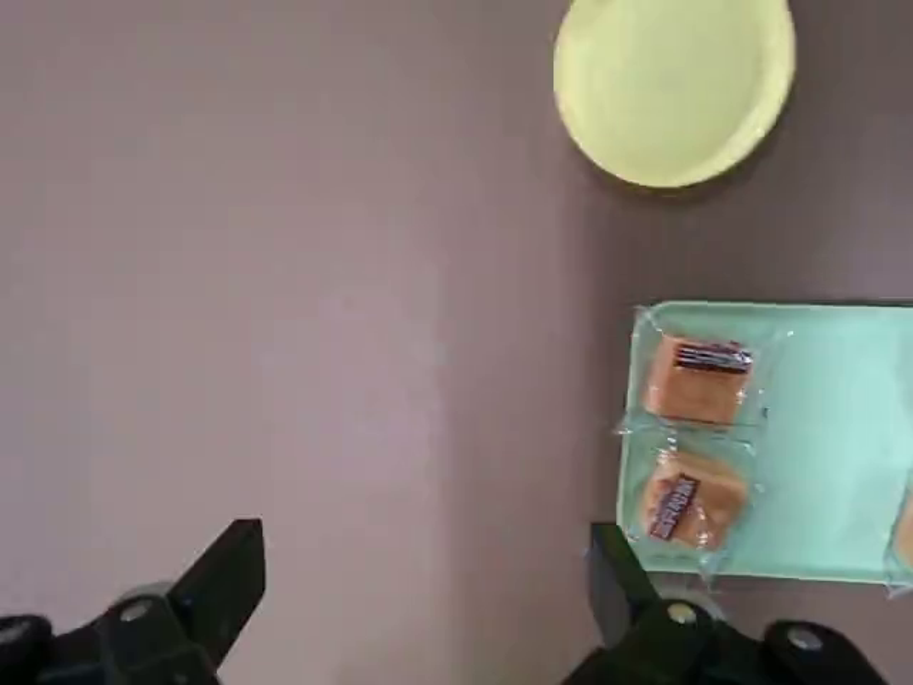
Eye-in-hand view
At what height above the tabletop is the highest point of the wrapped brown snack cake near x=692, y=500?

It reaches 47 millimeters.

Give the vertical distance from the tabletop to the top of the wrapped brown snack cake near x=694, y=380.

Its top is 47 millimeters up.

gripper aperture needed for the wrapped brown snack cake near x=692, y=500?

roughly 83 millimeters

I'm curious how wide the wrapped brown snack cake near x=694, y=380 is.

My estimate is 76 millimeters.

